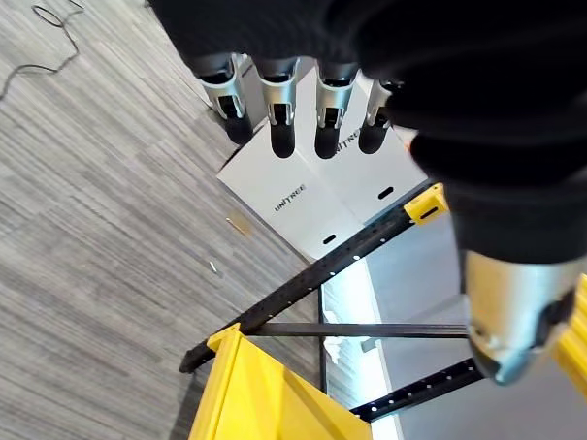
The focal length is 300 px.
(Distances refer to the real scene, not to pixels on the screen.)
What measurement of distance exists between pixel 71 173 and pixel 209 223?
0.410 meters

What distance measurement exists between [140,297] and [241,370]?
1.093 feet

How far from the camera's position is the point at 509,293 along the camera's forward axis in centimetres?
6.9

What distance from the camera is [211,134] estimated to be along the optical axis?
1.494 metres

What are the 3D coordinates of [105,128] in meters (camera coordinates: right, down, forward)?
(-0.590, -0.286, 0.976)

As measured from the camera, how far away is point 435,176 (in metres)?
0.064

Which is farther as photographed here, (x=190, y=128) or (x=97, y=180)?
(x=190, y=128)

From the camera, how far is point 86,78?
1049 millimetres

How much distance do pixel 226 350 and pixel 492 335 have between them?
0.595 meters

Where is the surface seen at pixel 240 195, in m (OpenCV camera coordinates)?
(-0.231, -0.107, 1.324)

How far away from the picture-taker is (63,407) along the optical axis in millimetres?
507

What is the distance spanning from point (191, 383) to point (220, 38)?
778 millimetres

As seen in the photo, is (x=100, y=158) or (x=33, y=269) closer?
(x=33, y=269)

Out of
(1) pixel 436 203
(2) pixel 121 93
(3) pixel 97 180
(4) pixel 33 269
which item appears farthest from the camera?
(2) pixel 121 93

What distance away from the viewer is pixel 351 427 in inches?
27.31

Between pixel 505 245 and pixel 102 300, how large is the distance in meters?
0.776

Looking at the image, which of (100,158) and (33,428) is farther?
(100,158)

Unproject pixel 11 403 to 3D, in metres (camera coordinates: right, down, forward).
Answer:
(-0.445, 0.290, 0.464)

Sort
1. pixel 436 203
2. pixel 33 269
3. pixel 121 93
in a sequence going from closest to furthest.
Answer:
pixel 436 203 → pixel 33 269 → pixel 121 93

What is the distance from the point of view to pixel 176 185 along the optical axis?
41.87 inches

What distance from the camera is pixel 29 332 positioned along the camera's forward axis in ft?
1.761

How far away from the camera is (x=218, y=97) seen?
5.29 inches

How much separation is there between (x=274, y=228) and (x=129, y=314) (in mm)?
776
